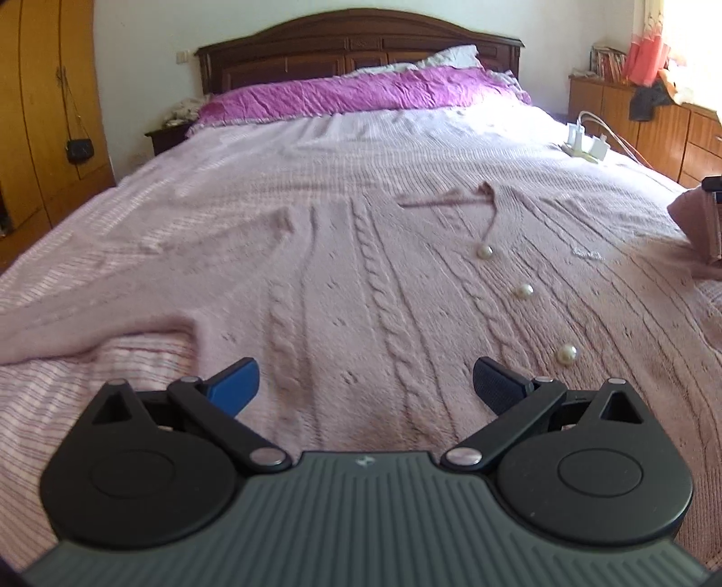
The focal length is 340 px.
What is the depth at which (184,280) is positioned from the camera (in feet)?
0.877

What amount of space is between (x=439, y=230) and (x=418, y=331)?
6.01 inches

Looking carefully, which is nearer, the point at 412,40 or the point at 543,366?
the point at 543,366

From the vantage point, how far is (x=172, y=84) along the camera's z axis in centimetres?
167.3

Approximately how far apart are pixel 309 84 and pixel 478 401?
1559 millimetres

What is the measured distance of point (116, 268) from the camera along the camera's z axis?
0.299 meters

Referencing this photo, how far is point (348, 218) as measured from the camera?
360 millimetres

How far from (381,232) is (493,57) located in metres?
2.192

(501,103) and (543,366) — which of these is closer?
(543,366)

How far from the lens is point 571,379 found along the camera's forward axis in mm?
166

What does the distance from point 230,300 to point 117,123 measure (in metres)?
2.524

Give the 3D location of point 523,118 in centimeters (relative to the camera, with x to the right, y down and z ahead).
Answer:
(68.8, -71.0, 123.4)

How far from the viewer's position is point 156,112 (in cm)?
175.5

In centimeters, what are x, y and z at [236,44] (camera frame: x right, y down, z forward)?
(-80.4, -145.3, 158.4)

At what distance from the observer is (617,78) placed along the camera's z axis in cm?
154.1

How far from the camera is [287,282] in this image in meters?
0.264

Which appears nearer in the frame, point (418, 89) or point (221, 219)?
point (221, 219)

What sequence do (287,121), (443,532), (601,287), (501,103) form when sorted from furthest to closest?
(501,103)
(287,121)
(601,287)
(443,532)

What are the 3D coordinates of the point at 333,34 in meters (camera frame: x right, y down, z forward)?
(-0.200, -1.492, 1.632)

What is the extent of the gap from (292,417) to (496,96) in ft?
6.105

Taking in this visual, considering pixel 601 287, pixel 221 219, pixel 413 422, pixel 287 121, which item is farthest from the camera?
pixel 287 121

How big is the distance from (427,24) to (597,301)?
7.099 feet

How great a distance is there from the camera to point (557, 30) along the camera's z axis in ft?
5.406
